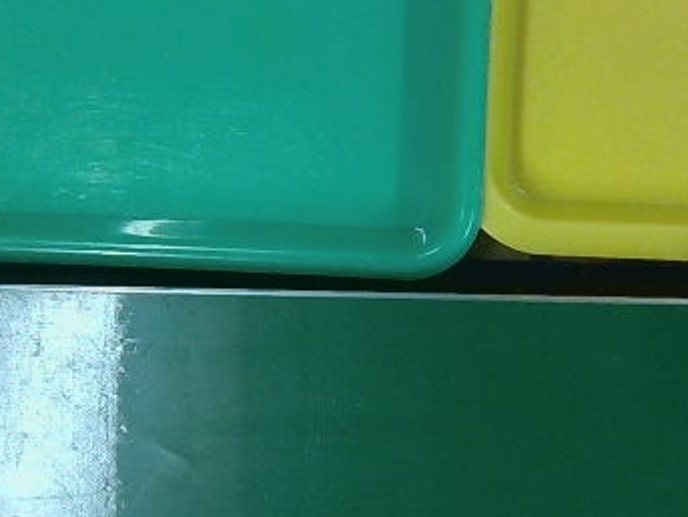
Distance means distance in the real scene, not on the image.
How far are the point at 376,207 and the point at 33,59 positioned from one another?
0.159 metres

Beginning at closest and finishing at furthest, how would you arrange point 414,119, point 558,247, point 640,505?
point 640,505
point 558,247
point 414,119

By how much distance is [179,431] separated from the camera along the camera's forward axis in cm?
35.0

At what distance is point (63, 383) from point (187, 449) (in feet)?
0.170

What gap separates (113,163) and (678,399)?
25.4cm

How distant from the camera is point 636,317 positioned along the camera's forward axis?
1.090 ft

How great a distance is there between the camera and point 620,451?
0.334 meters

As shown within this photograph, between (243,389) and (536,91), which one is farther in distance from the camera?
(536,91)

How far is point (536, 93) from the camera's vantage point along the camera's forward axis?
1.307ft

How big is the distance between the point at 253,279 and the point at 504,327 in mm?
115

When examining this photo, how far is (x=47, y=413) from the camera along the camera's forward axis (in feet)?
1.164

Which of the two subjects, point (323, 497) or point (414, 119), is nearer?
point (323, 497)

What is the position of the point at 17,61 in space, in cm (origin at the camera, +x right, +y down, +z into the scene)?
(-13.8, -8.4, 41.8)

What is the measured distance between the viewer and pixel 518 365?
0.337 meters

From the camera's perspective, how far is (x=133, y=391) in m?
0.352

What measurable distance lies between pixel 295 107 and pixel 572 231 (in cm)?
12.9

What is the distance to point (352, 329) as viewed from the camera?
34.3cm

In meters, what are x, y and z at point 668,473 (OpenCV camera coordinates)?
(0.120, 0.080, 0.333)

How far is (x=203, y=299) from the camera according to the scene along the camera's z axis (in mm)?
348

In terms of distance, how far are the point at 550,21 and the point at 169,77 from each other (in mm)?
164

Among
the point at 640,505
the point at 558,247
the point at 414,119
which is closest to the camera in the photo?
the point at 640,505

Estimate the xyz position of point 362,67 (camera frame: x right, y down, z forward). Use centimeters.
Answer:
(0.8, -8.1, 40.2)

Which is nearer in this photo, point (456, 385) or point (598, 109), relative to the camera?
point (456, 385)
